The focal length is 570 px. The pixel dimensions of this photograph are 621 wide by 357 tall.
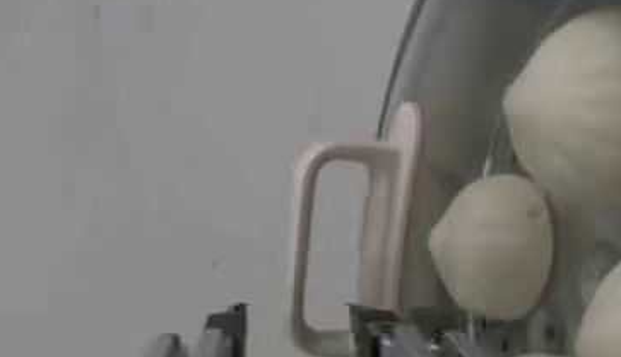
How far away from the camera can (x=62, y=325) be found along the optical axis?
53.4cm

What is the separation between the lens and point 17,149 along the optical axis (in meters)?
0.520

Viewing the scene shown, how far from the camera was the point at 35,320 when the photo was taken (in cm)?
53.2

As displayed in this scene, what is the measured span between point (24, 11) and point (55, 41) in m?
0.040

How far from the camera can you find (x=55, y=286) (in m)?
0.531

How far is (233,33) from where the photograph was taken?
0.528 metres

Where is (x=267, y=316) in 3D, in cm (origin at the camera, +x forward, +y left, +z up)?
(55.6, 4.4, -13.8)

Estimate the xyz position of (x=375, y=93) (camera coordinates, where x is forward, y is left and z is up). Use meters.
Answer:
(0.548, -0.060, 0.081)

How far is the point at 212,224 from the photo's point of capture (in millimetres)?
542

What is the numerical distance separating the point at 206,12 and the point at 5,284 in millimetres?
327

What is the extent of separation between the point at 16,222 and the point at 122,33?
209 millimetres

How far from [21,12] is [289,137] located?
27.8 cm

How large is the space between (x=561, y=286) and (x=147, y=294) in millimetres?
388

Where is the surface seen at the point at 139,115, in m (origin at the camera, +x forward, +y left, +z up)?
(0.525, 0.163, 0.060)

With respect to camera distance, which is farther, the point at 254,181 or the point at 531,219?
the point at 254,181

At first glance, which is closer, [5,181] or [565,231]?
[565,231]

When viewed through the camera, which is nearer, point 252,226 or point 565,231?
point 565,231

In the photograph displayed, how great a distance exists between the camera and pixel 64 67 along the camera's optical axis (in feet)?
1.694

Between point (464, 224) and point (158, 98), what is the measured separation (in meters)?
0.336

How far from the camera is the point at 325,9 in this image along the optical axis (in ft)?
1.757

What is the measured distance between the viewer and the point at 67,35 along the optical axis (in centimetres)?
51.4
